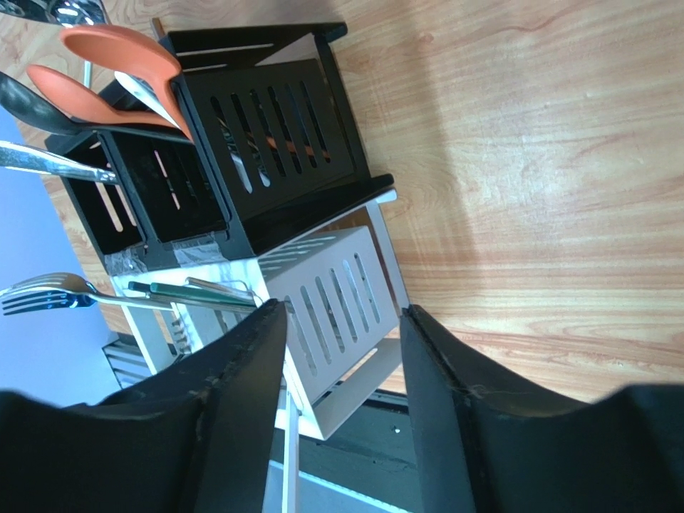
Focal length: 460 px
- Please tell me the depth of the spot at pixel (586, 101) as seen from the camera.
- 0.226 m.
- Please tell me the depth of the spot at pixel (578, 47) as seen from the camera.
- 0.219 m.
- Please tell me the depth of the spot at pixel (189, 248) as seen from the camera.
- 0.255 m.
